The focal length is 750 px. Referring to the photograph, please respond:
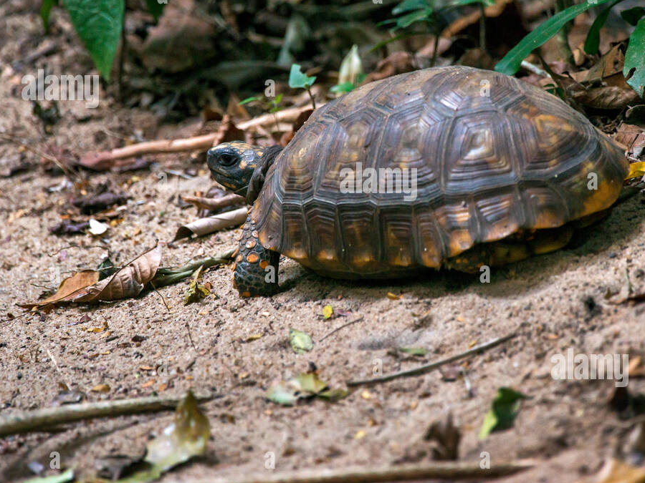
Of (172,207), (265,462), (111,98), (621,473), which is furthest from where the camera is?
(111,98)

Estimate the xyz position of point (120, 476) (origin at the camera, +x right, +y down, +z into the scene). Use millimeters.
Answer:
(-788, 924, 3047)

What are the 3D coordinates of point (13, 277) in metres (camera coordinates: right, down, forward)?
(-2.03, 0.23, 5.14)

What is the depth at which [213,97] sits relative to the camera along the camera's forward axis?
6749mm

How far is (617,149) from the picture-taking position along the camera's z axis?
3869 mm

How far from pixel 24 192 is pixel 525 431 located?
4.76 m

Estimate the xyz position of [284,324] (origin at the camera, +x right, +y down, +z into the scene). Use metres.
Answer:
(-0.20, 0.43, 3.93)

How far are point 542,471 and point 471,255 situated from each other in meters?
1.33

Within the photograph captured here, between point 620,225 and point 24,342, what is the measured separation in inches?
128

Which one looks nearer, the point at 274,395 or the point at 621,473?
the point at 621,473

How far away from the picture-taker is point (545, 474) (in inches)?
101

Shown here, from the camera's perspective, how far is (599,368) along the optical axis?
9.59 feet

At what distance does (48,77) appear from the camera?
283 inches

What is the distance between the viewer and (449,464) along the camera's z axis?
2.66m

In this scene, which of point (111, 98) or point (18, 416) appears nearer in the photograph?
point (18, 416)

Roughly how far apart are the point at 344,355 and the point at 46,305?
6.72ft

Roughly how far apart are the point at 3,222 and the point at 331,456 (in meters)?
3.93

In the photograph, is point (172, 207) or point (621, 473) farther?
point (172, 207)

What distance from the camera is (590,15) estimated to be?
579 cm

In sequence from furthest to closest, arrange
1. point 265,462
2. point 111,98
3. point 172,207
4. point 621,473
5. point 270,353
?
point 111,98 → point 172,207 → point 270,353 → point 265,462 → point 621,473

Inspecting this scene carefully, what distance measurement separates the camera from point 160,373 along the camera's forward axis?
3.73 m

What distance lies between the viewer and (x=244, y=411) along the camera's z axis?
3.33 metres

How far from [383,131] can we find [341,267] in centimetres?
76
